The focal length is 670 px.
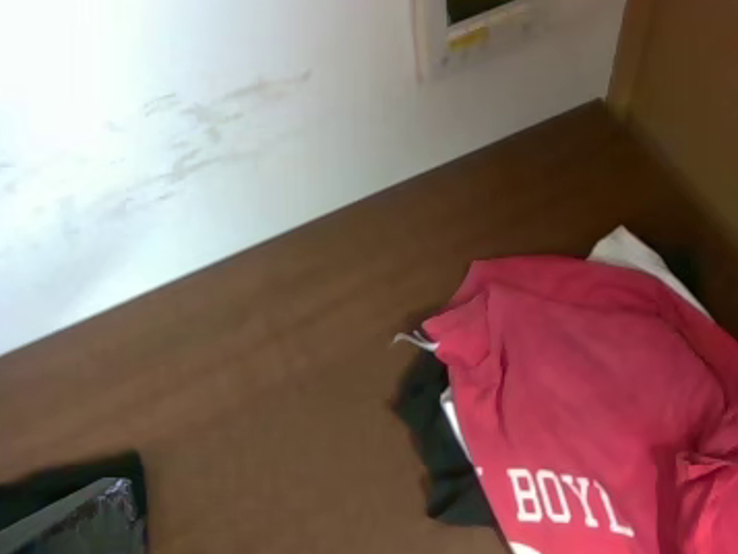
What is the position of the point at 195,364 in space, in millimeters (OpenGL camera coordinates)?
(-159, -82, -649)

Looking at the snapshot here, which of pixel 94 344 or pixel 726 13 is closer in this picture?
pixel 726 13

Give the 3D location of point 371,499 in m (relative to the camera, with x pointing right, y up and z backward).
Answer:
(0.003, -0.186, -0.565)

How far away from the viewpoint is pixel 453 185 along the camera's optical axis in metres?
0.720

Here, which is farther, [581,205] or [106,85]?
[581,205]

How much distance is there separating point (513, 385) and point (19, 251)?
16.73 inches

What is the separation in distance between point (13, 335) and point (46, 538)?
0.656 meters

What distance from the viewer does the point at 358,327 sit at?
648 millimetres

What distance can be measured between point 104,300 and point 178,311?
0.070 meters

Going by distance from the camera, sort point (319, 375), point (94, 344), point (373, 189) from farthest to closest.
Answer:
point (373, 189)
point (94, 344)
point (319, 375)

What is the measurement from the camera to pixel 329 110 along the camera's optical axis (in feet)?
1.985

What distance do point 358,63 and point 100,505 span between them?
529 mm

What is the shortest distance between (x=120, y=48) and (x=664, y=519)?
1.727ft

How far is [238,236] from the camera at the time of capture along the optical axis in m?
0.689

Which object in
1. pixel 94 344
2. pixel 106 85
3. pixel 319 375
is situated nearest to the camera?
pixel 106 85

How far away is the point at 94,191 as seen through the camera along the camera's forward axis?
22.33 inches

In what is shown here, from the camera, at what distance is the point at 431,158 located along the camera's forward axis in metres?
0.719

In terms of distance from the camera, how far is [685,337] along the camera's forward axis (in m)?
0.574

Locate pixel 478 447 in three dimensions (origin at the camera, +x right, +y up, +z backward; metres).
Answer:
(0.092, -0.142, -0.552)

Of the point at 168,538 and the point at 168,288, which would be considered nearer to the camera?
the point at 168,538

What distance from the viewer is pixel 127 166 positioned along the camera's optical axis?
0.562 m

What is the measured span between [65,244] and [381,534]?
1.179ft

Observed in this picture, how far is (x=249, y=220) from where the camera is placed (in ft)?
2.215
